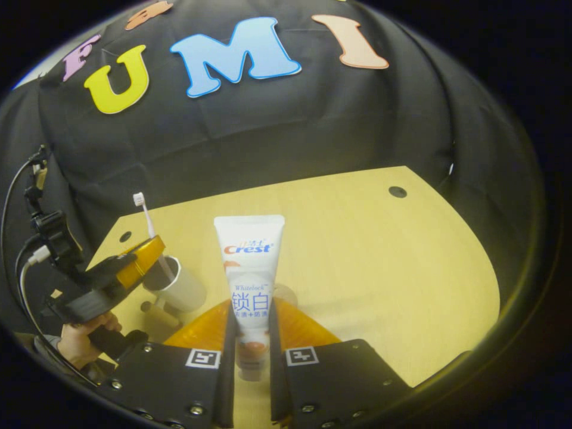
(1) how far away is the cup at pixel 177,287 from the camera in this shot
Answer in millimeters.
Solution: 237 mm
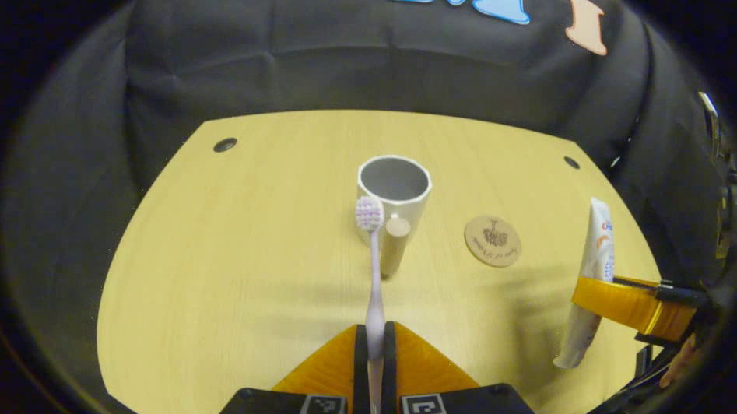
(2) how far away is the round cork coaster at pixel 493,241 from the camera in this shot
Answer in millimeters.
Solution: 327 mm
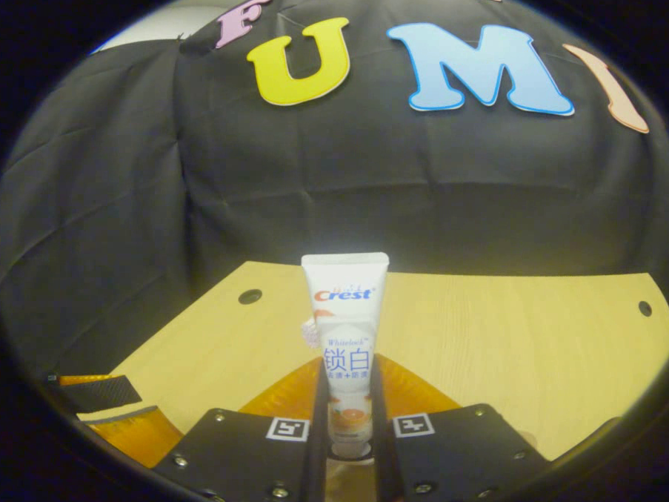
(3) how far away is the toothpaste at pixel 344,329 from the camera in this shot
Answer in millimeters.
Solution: 107 mm
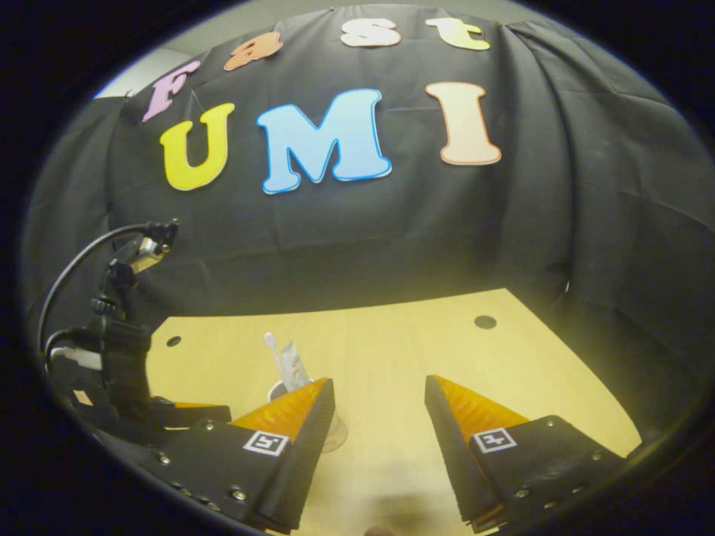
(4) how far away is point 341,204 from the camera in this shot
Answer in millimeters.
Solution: 639 mm
